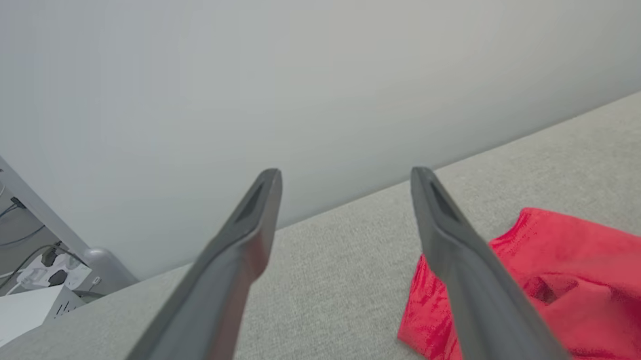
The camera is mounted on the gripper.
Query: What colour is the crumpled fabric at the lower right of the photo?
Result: The crumpled fabric is red.
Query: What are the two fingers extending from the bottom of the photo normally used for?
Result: They are gripper fingers, which are normally used for grasping and holding objects.
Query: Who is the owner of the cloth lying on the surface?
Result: The owner of the cloth cannot be determined from the photo.
Query: Is the spot seen at (612,302) out past 26 cm from the camera?
Result: Nope.
